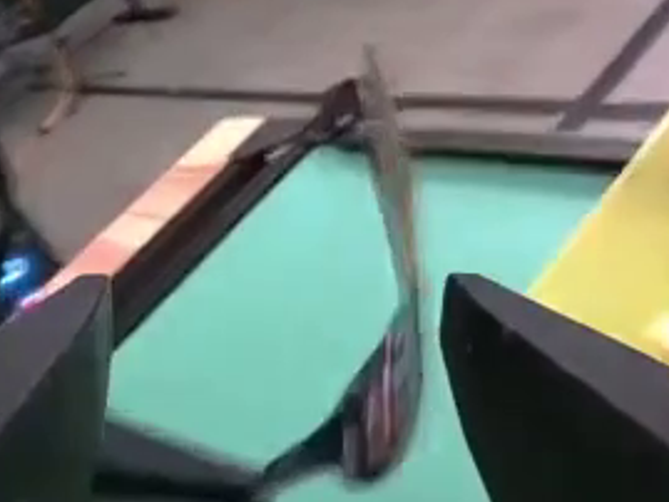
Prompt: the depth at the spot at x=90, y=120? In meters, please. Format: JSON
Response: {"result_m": 3.552}

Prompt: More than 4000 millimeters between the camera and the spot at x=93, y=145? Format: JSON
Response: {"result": false}

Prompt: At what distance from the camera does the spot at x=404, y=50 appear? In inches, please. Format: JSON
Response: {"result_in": 106.9}

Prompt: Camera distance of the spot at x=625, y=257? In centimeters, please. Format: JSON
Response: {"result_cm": 38.8}

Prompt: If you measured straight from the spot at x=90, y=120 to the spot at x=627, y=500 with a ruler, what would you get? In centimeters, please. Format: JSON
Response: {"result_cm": 370.9}

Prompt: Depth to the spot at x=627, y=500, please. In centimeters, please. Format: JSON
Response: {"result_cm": 7.6}

